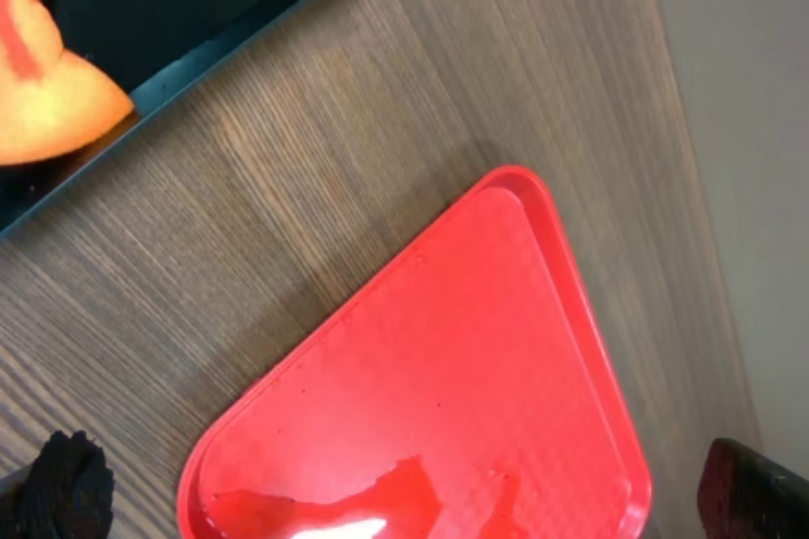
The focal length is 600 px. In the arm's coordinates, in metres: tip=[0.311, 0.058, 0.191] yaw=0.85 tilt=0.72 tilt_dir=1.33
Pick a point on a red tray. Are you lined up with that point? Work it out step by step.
Red tray: pixel (422, 462)
Going straight down, the gripper lands at: (108, 282)
Error right in the picture ≈ 0.180 m
Error up in the picture ≈ -0.138 m
Picture right, in the arm's axes = (cos(yaw), sin(yaw)) = (cos(0.85), sin(0.85)) = (0.660, 0.751)
Picture up, in the arm's axes = (-sin(yaw), cos(yaw)) = (-0.751, 0.660)
Move = error right * picture right + error up * picture up = 0.180 * (0.660, 0.751) + (-0.138) * (-0.751, 0.660) = (0.222, 0.044) m
Target = tip + move = (0.311, 0.058) + (0.222, 0.044) = (0.533, 0.102) m
Distance to move = sqrt(0.222^2 + 0.044^2) = 0.226 m
Lined up (within 0.02 m)? 0.226 >= 0.02, so no
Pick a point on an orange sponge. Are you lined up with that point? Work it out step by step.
Orange sponge: pixel (46, 103)
Going straight down, the gripper lands at: (108, 282)
Error right in the picture ≈ -0.024 m
Error up in the picture ≈ 0.071 m
Picture right, in the arm's axes = (cos(yaw), sin(yaw)) = (cos(0.85), sin(0.85)) = (0.660, 0.751)
Picture up, in the arm's axes = (-sin(yaw), cos(yaw)) = (-0.751, 0.660)
Move = error right * picture right + error up * picture up = -0.024 * (0.660, 0.751) + 0.071 * (-0.751, 0.660) = (-0.069, 0.029) m
Target = tip + move = (0.311, 0.058) + (-0.069, 0.029) = (0.242, 0.087) m
Distance to move = sqrt((-0.069)^2 + 0.029^2) = 0.075 m
Lined up (within 0.02 m)? 0.075 >= 0.02, so no
